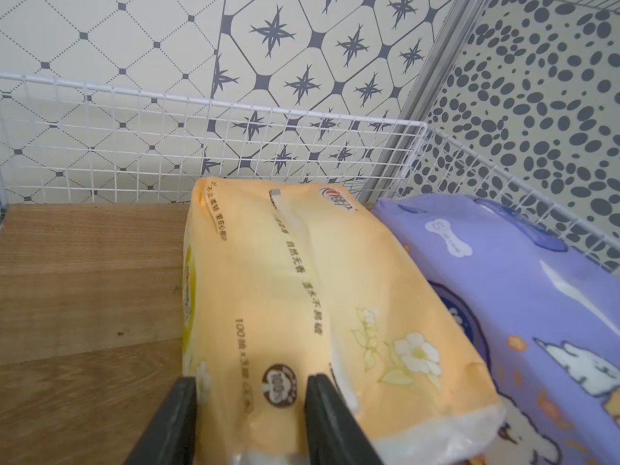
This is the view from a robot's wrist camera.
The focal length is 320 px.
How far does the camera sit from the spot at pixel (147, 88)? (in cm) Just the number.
32.2
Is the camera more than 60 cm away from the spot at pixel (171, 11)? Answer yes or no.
no
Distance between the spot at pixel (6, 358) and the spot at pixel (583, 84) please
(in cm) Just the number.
61.7
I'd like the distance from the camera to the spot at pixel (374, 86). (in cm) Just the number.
54.4
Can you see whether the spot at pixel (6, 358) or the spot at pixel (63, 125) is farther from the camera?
spot at pixel (63, 125)
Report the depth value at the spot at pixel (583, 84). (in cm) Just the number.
46.5
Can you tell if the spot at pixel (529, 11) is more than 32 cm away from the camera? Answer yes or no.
yes
